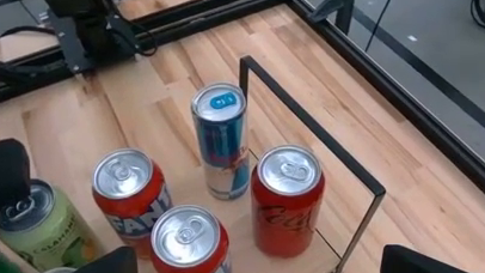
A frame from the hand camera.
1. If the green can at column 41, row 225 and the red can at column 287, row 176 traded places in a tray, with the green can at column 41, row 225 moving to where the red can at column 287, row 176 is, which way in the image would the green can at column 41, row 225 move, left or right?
right
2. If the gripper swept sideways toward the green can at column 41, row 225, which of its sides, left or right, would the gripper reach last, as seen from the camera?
left
